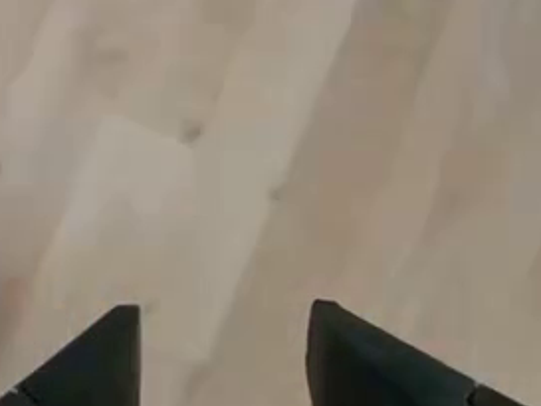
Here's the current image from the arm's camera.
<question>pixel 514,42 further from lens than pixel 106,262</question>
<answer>Yes.</answer>
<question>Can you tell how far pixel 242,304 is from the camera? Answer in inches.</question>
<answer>Approx. 12.6 inches.</answer>
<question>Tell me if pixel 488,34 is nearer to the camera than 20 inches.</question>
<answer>Yes.</answer>
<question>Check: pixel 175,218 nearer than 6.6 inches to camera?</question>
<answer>No.</answer>
